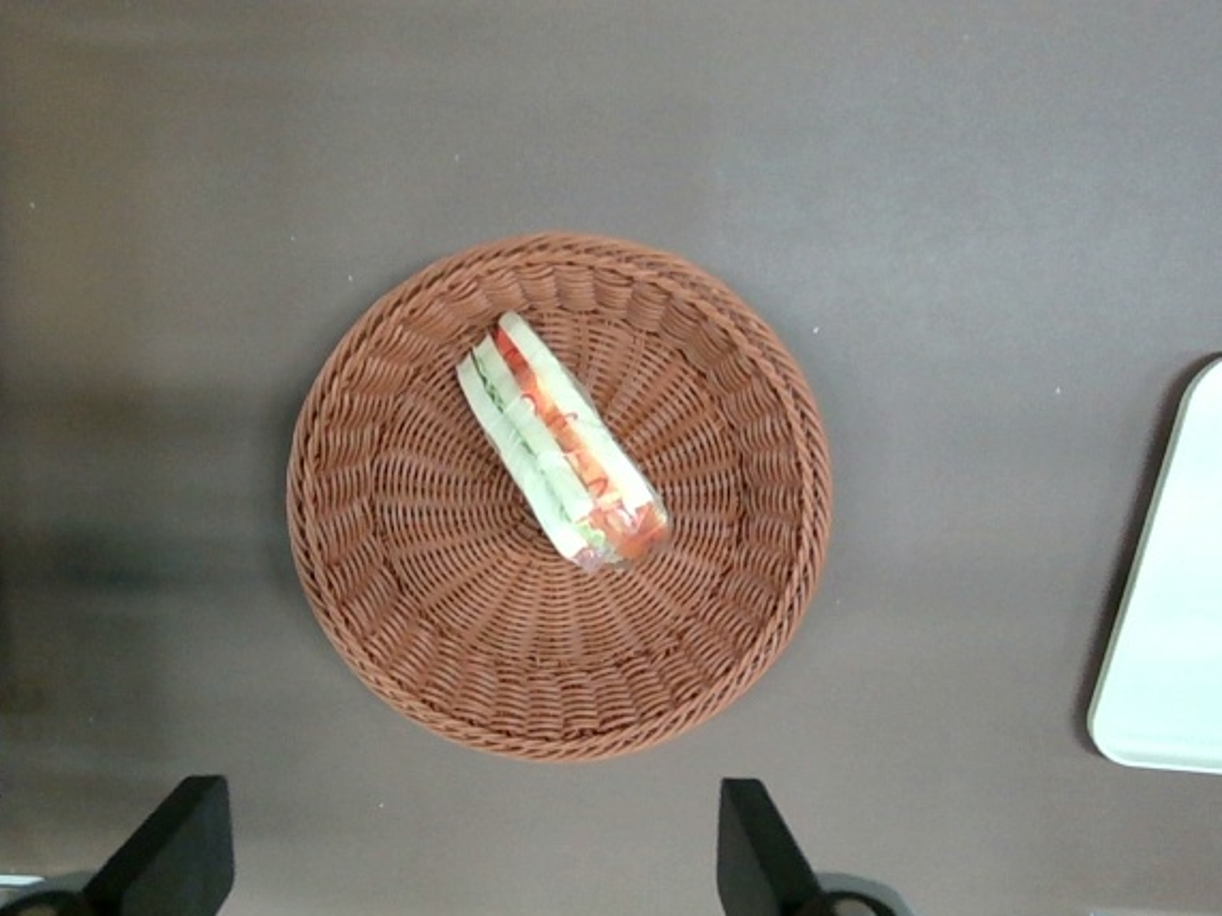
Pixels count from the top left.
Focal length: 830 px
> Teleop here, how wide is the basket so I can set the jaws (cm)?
29.6 cm
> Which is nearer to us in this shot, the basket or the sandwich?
The sandwich
